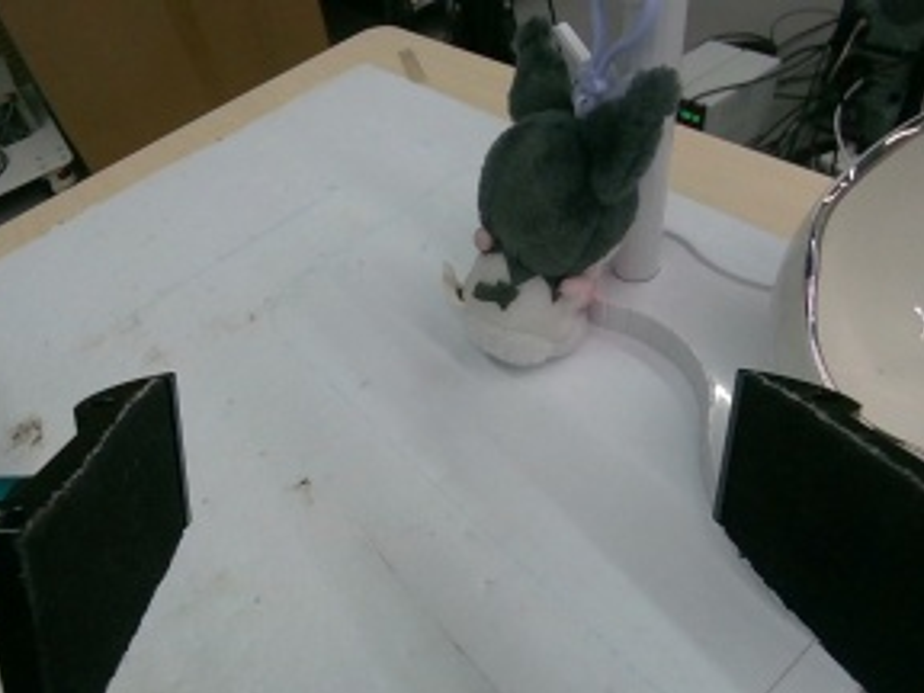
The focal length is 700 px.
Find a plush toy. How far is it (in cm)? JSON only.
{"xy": [569, 158], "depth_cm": 24.1}
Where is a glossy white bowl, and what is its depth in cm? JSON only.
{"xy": [919, 274], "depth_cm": 22.8}
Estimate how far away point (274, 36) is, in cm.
179.1
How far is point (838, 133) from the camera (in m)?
1.236
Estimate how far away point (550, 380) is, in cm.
29.8
